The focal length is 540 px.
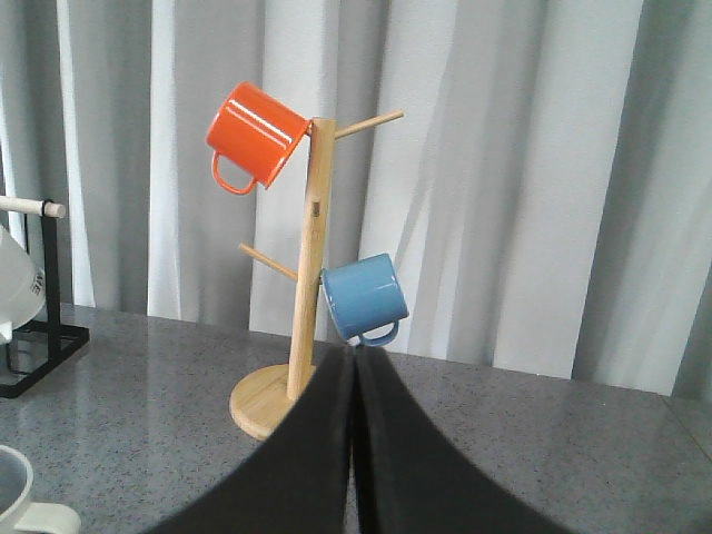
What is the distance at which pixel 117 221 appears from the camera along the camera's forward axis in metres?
0.722

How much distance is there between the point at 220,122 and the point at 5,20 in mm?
382

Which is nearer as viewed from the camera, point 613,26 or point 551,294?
point 613,26

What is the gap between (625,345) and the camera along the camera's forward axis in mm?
655

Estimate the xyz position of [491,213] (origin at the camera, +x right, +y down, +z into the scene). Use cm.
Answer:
(15.5, -5.0, 64.4)

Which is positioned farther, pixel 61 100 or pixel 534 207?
pixel 61 100

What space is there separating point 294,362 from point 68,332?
28.6cm

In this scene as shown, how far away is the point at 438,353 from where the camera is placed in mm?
695

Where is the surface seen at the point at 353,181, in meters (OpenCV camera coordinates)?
(-0.009, -0.090, 0.666)

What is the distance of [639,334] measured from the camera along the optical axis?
64.4cm

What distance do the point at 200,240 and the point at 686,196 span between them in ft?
1.885

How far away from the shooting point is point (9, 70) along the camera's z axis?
65.9 centimetres

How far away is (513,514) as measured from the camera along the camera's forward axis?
60 millimetres

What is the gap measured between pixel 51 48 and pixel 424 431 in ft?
2.492

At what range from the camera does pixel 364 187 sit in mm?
665

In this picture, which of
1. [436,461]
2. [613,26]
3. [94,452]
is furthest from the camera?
[613,26]

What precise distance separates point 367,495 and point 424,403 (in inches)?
21.05

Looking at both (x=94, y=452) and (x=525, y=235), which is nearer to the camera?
(x=94, y=452)

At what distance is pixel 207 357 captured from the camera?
632 mm

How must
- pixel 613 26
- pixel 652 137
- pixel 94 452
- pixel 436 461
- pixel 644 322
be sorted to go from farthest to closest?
1. pixel 644 322
2. pixel 652 137
3. pixel 613 26
4. pixel 94 452
5. pixel 436 461

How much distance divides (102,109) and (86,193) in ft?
0.348

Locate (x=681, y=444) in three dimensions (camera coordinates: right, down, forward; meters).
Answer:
(0.334, 0.196, 0.571)

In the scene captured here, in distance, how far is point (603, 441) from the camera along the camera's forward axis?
561 millimetres
